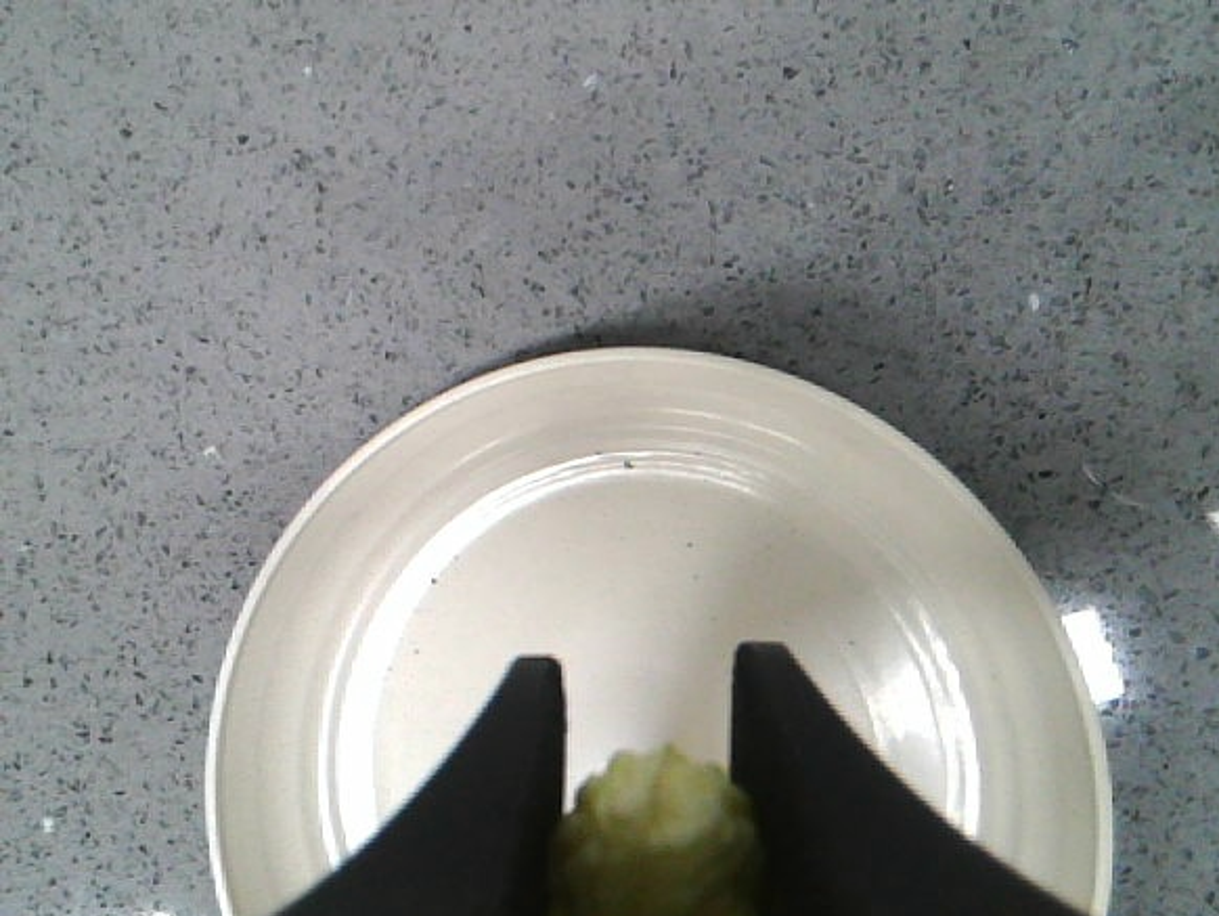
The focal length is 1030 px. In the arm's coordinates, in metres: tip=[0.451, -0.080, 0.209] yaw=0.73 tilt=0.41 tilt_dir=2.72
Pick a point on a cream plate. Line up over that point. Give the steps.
Cream plate: at (616, 512)
Spot straight below the gripper: (647, 719)
Gap right in the picture: about -0.026 m
Gap up in the picture: about 0.017 m
Picture right, in the arm's axes = (cos(yaw), sin(yaw)) = (cos(0.73), sin(0.73)) = (0.745, 0.667)
Picture up, in the arm's axes = (-sin(yaw), cos(yaw)) = (-0.667, 0.745)
Move = gap right * picture right + gap up * picture up = -0.026 * (0.745, 0.667) + 0.017 * (-0.667, 0.745) = (-0.031, -0.005) m
Goal = tip + move = (0.451, -0.080) + (-0.031, -0.005) = (0.420, -0.085) m
Distance to move = sqrt((-0.031)^2 + (-0.005)^2) = 0.031 m
Lined up already (within 0.02 m)? 0.031 >= 0.02, so no
